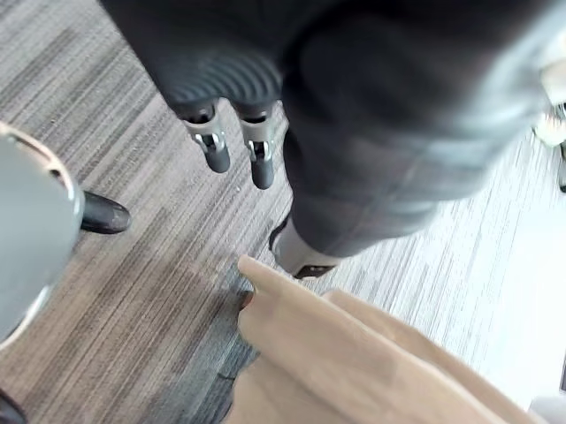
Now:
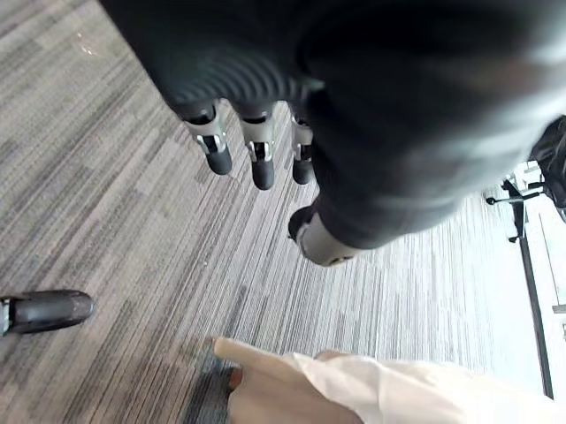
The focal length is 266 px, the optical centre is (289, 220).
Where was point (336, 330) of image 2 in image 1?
[353, 284]
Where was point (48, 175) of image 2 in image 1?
[101, 72]
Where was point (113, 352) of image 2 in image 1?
[146, 250]
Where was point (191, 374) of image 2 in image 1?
[210, 287]
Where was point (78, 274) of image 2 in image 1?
[121, 173]
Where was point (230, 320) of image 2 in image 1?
[253, 248]
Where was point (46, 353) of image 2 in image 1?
[88, 237]
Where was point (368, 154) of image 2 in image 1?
on the gripper
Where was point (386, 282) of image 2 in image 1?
[418, 251]
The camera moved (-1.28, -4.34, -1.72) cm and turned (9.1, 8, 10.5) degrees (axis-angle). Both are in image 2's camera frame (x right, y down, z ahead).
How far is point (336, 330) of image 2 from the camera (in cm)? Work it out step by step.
Same point in image 1: (353, 284)
Lens distortion: small
With the camera's turn undone = (353, 284) rotated by (-9.1, -8, -10.5) degrees = (332, 318)
Shift in y = 318 - 330 = -12 px
Pixels from centre = 318 - 220 = 98 px
Depth = (focal length × move down - pixels from centre × move ahead) / shift = (266 × (-4.34) - 98 × (-1.72)) / (-12) = (-1154.44 - (-168.56)) / (-12) = -985.88 / (-12) = 82.2 cm
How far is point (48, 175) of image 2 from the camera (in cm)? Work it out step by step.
Same point in image 1: (101, 72)
Lens distortion: small
With the camera's turn undone = (101, 72) rotated by (-9.1, -8, -10.5) degrees = (32, 150)
Shift in y = 150 - 175 = -25 px
Pixels from centre = 150 - 220 = -70 px
Depth = (focal length × move down - pixels from centre × move ahead) / shift = (266 × (-4.34) - (-70) × (-1.72)) / (-25) = (-1154.44 - 120.4) / (-25) = -1274.84 / (-25) = 51.0 cm
